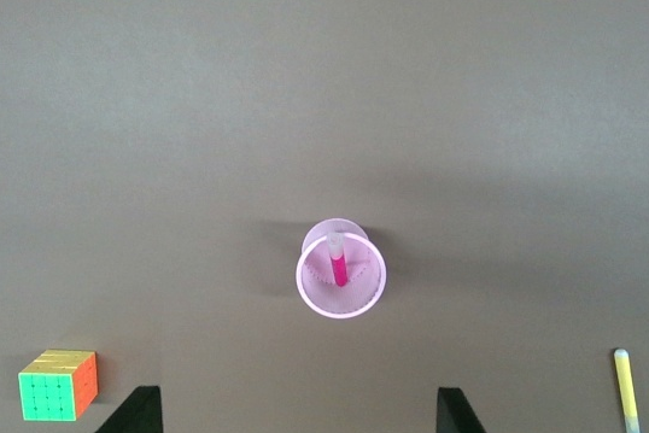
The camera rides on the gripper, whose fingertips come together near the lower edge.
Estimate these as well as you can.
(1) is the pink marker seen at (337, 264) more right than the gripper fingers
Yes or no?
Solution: yes
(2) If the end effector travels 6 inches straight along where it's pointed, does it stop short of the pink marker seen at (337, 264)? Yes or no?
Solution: yes
